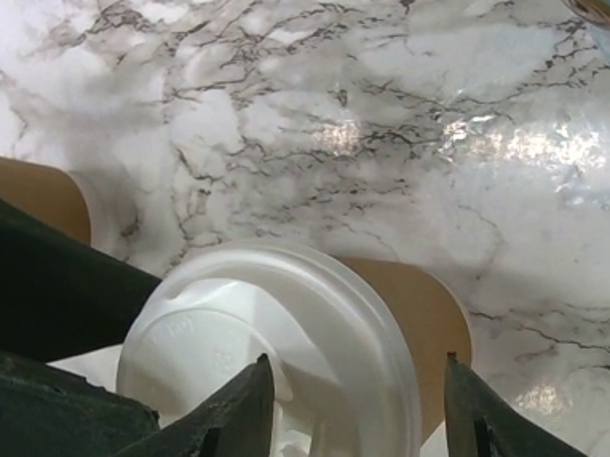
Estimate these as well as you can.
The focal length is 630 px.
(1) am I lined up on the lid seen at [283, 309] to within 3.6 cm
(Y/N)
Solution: Y
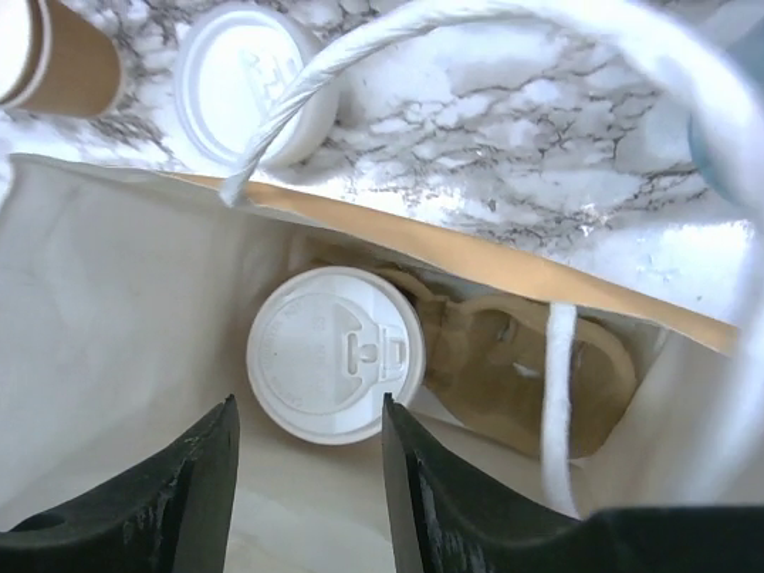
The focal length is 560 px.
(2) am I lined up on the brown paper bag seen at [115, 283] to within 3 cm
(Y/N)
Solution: N
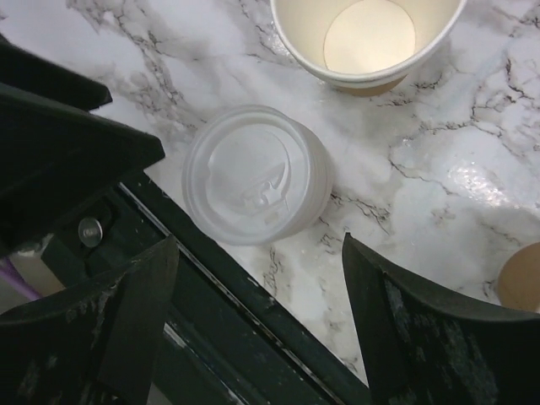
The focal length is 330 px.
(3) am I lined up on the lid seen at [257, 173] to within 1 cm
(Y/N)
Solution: N
